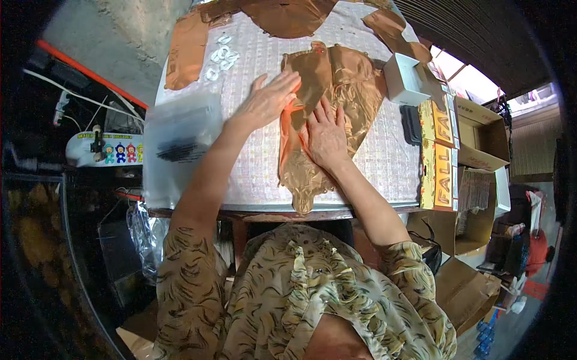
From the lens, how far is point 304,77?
16.15 inches

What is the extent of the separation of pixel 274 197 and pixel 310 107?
0.21 m

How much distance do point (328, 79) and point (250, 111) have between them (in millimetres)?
217

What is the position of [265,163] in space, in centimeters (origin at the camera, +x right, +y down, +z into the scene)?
(-4.1, -3.4, 39.9)

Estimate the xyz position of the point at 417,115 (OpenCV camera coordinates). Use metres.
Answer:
(0.357, -0.173, 0.382)

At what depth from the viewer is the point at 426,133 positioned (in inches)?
14.89

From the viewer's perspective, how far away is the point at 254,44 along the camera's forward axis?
16.40 inches

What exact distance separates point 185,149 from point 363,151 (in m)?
0.41

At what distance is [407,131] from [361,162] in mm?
161

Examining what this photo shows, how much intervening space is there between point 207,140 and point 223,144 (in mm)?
85

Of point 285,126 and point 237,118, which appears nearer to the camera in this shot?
point 237,118

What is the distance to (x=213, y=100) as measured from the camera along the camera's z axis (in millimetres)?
400

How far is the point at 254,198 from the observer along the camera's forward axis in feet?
1.28

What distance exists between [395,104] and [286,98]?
290mm

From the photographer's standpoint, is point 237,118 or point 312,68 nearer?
point 237,118

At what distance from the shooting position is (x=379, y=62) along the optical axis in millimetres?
402

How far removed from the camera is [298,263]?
0.26 meters

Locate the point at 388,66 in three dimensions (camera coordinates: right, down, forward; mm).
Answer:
(280, -304, 371)

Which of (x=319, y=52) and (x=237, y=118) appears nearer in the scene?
(x=237, y=118)

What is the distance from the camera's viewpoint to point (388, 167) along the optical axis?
39.2cm

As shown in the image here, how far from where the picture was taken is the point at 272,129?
0.41m
